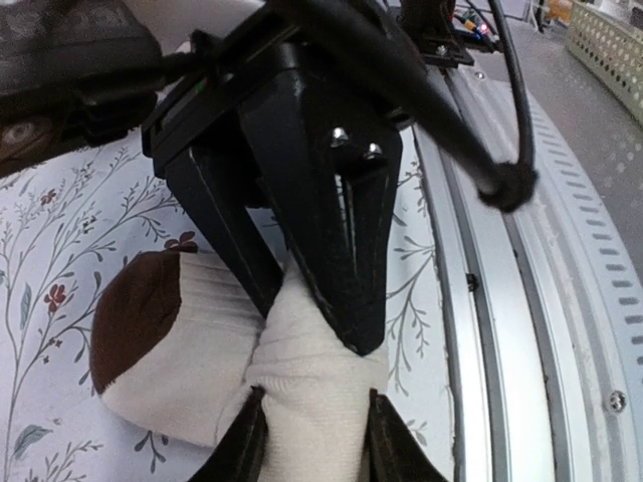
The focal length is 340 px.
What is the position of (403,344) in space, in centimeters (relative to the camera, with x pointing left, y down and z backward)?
(-3.3, 4.2, -12.6)

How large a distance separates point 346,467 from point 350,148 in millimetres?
85

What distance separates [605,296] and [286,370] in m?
0.16

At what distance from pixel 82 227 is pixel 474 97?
295mm

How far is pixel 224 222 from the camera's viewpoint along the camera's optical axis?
100mm

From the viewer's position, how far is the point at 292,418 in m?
0.08

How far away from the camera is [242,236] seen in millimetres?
103

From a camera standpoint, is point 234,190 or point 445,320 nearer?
point 234,190

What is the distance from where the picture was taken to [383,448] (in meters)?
0.07

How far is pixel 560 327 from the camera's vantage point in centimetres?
12.4

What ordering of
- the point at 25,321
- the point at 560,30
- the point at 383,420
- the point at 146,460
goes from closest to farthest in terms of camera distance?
the point at 383,420 → the point at 146,460 → the point at 25,321 → the point at 560,30

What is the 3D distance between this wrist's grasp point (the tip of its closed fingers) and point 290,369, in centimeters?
2.0

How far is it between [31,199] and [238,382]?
0.20 metres

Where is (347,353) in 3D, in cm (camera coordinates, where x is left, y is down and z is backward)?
(-0.8, 3.2, -9.0)

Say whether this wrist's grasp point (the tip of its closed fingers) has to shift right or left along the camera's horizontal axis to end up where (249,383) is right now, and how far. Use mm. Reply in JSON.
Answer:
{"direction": "left", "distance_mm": 21}

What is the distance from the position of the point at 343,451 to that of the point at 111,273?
0.13 meters

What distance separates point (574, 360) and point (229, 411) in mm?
141

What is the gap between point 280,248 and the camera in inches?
6.11

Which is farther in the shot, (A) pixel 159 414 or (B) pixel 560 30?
(B) pixel 560 30

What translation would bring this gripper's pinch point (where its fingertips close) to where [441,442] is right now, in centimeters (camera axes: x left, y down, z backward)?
(-4.3, 2.1, -0.7)

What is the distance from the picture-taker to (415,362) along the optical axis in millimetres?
121

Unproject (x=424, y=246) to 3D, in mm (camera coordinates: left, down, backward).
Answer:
(-50, 5, -155)

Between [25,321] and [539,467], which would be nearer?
[539,467]

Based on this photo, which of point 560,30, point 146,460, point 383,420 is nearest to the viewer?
point 383,420

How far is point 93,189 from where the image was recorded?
184 millimetres

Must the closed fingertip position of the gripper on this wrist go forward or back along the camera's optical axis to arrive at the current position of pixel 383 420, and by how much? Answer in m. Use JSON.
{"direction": "back", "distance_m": 0.018}

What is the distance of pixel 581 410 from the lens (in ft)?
0.33
